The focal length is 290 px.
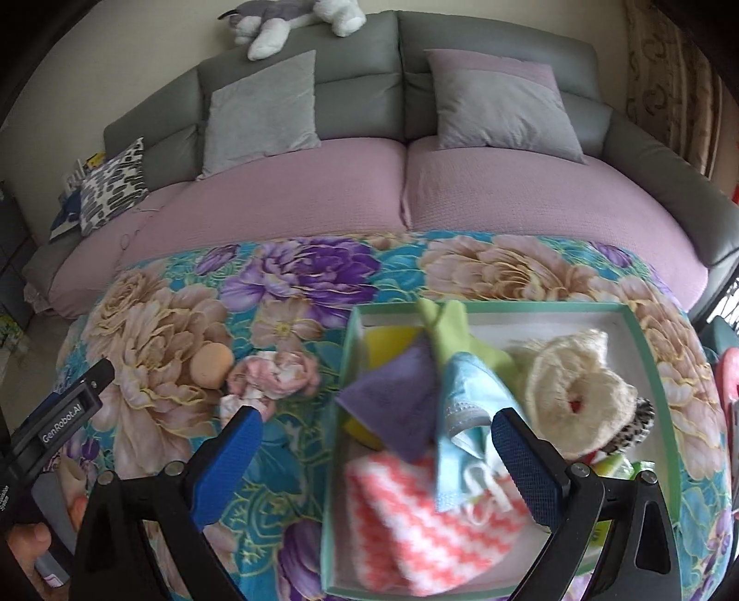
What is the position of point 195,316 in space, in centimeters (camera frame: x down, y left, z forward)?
(-1.2, 22.9, 31.2)

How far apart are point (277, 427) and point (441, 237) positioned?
0.964 ft

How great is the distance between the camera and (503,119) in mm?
504

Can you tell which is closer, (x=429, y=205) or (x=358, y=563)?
(x=358, y=563)

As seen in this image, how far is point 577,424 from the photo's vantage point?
137 millimetres

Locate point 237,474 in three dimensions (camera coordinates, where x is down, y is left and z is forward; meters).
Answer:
(0.052, 0.048, 0.081)

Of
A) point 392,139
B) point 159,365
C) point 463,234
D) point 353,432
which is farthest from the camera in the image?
point 392,139

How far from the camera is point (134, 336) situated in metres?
0.300

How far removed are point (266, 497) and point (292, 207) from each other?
1.442 feet

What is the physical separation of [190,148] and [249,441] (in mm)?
1225

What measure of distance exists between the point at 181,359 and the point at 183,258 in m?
0.235

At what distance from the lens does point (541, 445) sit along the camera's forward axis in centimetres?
7.6

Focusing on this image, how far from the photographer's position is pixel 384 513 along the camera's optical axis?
13.1 cm

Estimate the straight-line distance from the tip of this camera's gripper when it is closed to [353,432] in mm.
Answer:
72

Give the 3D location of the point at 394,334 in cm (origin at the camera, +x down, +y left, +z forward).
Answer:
(0.6, -1.6, 22.5)

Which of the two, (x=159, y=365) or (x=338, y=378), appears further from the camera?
(x=159, y=365)

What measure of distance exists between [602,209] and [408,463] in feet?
1.852

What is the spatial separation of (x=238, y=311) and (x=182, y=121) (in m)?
1.140

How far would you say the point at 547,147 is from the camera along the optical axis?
0.511 m

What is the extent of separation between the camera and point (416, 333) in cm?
22.2

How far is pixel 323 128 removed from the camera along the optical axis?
0.700 metres

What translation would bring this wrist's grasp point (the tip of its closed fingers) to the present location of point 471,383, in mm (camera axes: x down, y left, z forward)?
(-8, -48, 6)

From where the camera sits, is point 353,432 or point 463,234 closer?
point 353,432

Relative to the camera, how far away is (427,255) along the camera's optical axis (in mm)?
327

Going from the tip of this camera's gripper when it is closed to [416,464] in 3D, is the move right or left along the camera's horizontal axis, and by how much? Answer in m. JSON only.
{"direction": "right", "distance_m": 0.023}

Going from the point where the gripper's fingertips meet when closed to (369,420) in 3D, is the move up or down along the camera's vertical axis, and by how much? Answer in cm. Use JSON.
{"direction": "down", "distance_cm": 2.1}

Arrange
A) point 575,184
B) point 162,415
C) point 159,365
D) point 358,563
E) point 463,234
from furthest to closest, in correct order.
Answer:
point 575,184 > point 463,234 > point 159,365 > point 162,415 > point 358,563
